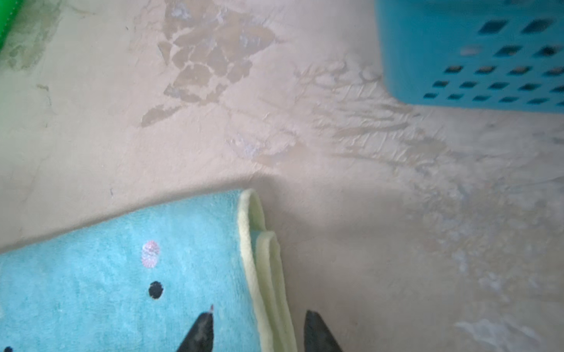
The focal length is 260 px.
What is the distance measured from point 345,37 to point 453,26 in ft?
0.34

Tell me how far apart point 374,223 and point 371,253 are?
15 millimetres

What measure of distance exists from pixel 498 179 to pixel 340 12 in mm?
134

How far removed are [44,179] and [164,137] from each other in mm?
110

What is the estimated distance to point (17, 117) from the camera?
218 mm

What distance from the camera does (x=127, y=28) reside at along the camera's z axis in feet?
0.73

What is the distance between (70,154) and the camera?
0.20 m

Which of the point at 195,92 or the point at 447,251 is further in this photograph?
the point at 195,92

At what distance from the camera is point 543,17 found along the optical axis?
78 mm

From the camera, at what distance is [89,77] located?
21.4 centimetres

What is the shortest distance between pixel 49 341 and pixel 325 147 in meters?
0.20

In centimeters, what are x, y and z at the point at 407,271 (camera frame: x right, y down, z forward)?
(6.2, 4.5, 13.7)

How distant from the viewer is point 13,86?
23.0cm

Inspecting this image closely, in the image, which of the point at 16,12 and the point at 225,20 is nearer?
the point at 225,20

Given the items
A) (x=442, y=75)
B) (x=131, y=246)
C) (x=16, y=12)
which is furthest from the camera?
(x=16, y=12)

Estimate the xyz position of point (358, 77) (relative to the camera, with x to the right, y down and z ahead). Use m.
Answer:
(0.047, -0.057, 0.170)

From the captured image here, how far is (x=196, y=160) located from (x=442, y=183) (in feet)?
0.48

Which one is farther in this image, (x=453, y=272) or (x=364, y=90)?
(x=364, y=90)

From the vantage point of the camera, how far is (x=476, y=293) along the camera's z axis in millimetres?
130

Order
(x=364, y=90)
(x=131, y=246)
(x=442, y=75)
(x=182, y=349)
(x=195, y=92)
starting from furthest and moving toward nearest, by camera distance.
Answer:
(x=195, y=92) → (x=364, y=90) → (x=131, y=246) → (x=442, y=75) → (x=182, y=349)

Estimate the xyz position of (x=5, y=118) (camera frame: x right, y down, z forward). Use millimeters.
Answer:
(-258, -50, 221)

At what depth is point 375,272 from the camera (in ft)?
0.46

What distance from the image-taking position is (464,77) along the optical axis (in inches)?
4.57
